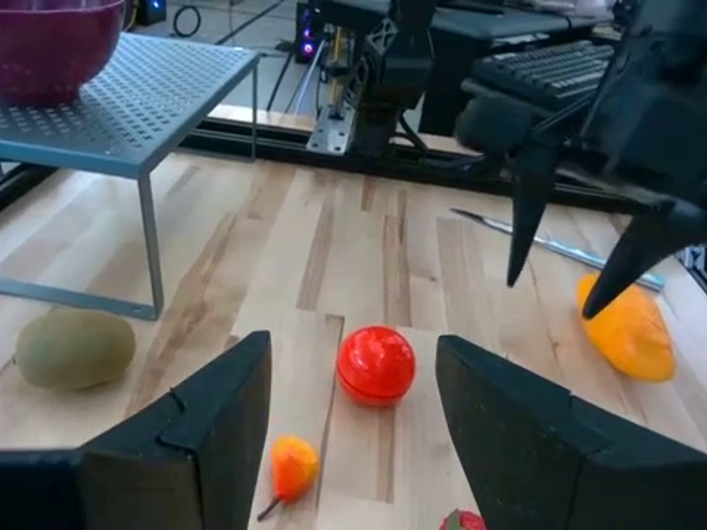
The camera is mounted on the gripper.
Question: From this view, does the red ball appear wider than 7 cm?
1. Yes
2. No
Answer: 2

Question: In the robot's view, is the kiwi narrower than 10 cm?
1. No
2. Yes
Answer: 2

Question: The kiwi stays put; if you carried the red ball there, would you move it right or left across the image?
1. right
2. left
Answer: 2

